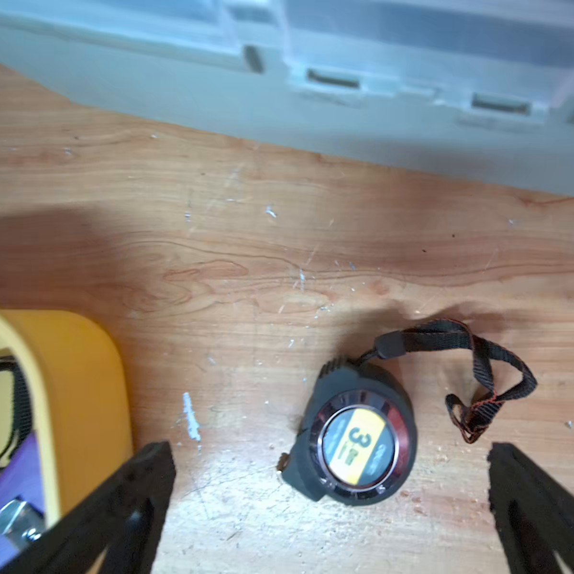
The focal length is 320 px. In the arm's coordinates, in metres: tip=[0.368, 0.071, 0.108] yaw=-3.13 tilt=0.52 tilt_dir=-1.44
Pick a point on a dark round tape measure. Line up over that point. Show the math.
Dark round tape measure: pixel (355, 437)
Spot straight below the gripper: (345, 401)
Offset right in the image ~ 0.005 m
Offset up in the image ~ -0.015 m
Image right, in the arm's axes = (cos(yaw), sin(yaw)) = (cos(-3.13), sin(-3.13)) = (-1.000, -0.012)
Image up, in the arm's axes = (-sin(yaw), cos(yaw)) = (0.012, -1.000)
Move = offset right * image right + offset up * image up = 0.005 * (-1.000, -0.012) + (-0.015) * (0.012, -1.000) = (-0.005, 0.015) m
New position = tip + move = (0.368, 0.071) + (-0.005, 0.015) = (0.363, 0.086) m
Length of the move = sqrt((-0.005)**2 + 0.015**2) = 0.016 m
Already lined up (within 0.02 m)? 0.016 < 0.02, so yes
